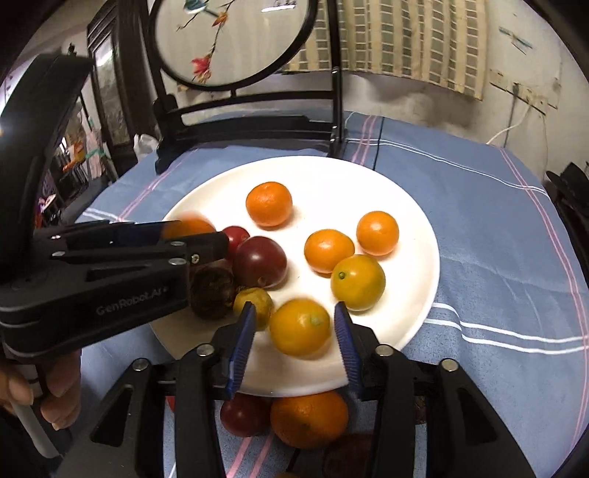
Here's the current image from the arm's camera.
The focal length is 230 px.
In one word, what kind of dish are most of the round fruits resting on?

Plate

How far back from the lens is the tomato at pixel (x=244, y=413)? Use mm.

The estimated depth of the tomato at pixel (x=244, y=413) from the camera is 103 mm.

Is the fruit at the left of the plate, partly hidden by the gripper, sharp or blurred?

The orange fruit partly hidden by the gripper looks blurred.

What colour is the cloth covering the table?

The cloth is blue, with white and pinkish stripes.

